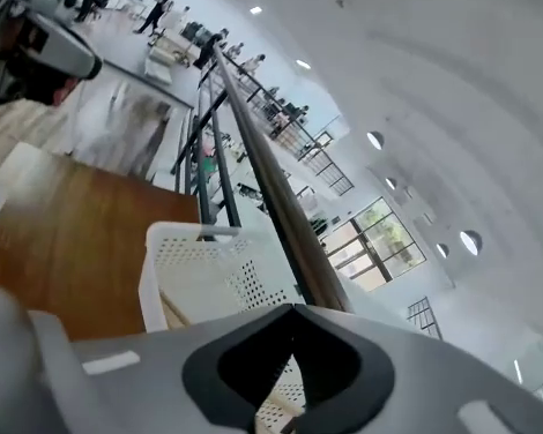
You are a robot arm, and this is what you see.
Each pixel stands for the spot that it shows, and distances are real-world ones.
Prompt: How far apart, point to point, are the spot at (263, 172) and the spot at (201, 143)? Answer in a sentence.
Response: The spot at (263, 172) and the spot at (201, 143) are 833 mm apart.

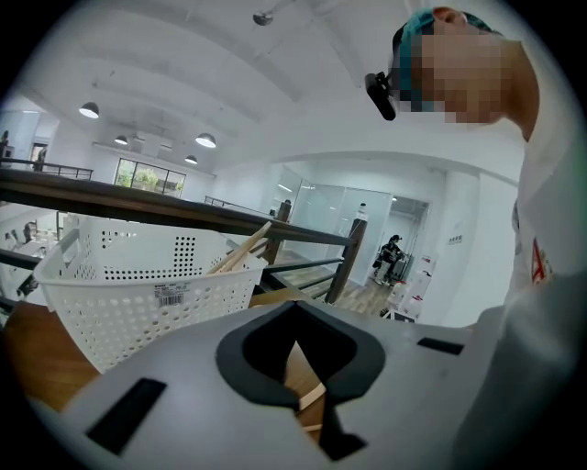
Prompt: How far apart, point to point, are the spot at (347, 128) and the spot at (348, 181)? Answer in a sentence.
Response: The spot at (347, 128) and the spot at (348, 181) are 1961 mm apart.

